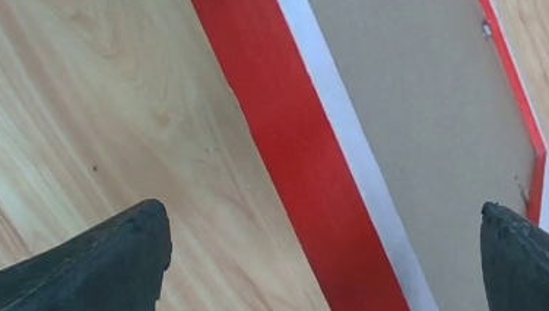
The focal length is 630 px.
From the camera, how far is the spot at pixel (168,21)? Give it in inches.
By my estimate, the spot at pixel (168,21) is 15.3 in from the camera.
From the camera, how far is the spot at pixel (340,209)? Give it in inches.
By my estimate, the spot at pixel (340,209) is 5.6 in from the camera.
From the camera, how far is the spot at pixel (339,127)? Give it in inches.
By my estimate, the spot at pixel (339,127) is 5.4 in from the camera.
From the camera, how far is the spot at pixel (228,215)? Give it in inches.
By my estimate, the spot at pixel (228,215) is 15.8 in from the camera.
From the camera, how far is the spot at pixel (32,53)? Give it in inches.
By my estimate, the spot at pixel (32,53) is 14.7 in from the camera.
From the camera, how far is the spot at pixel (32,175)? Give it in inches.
By my estimate, the spot at pixel (32,175) is 14.8 in from the camera.
